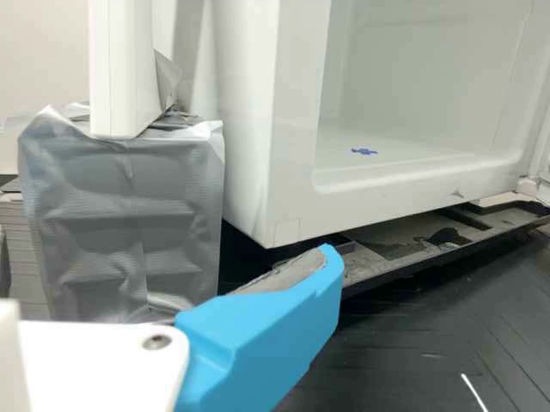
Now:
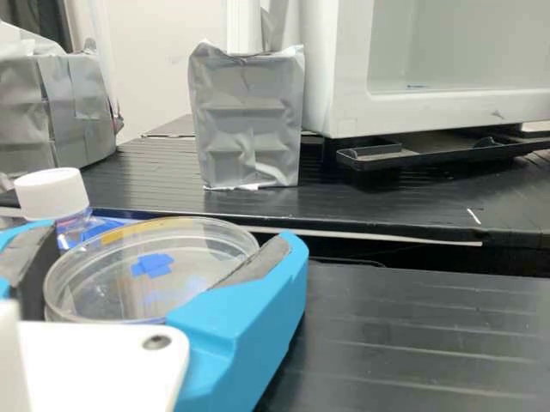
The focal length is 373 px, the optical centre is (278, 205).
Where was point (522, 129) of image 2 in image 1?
[481, 204]
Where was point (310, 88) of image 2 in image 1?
[233, 171]
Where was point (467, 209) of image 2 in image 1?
[460, 373]
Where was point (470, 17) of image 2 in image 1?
[412, 65]
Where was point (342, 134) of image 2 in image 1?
[280, 242]
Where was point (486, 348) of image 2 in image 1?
out of view
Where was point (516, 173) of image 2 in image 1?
[489, 278]
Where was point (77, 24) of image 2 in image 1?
out of view
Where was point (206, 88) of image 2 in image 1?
[54, 187]
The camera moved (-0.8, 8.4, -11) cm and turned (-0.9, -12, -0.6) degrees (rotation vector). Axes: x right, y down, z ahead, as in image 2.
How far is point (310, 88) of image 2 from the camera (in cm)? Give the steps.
Match in image 1: (233, 171)
Lens distortion: small
Without the rotation = (233, 171) rotated by (0.9, 12, 0.6) degrees = (312, 165)
Shift in y = 165 - 88 = 77 px
Pixels from centre = 165 - 205 = -40 px
Depth = (focal length · move down - pixels from centre · move ahead) / shift = (373 · 8.4 - (-40) · (-11)) / 77 = (3133.2 - 440) / 77 = 2693.2 / 77 = 35.0 cm
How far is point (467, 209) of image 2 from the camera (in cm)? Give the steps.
Match in image 1: (460, 373)
Lens distortion: small
Without the rotation = (460, 373) rotated by (0.9, 12, 0.6) degrees = (565, 391)
Shift in y = 391 - 209 = 182 px
Pixels from centre = 391 - 205 = 186 px
Depth = (focal length · move down - pixels from centre · move ahead) / shift = (373 · 8.4 - 186 · (-11)) / 182 = (3133.2 - (-2046)) / 182 = 5179.2 / 182 = 28.5 cm
